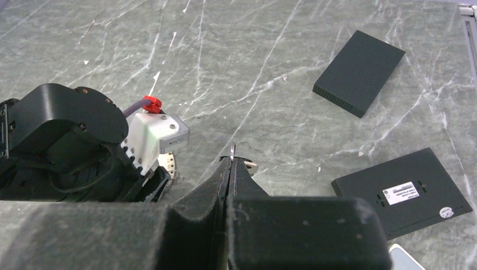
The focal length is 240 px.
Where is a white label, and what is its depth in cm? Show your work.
Position in the image: (401, 192)
Opposite edges: (386, 197), (415, 188)
Apparent size = sqrt((415 - 386)^2 + (197 - 188)^2) = 30 px
Physical size: about 4.5 cm
Depth = focal length * physical size / apparent size = 240 * 4.5 / 30 = 36.0 cm
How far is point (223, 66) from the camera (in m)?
0.501
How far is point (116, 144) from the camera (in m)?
0.204
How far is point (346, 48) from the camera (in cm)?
46.5
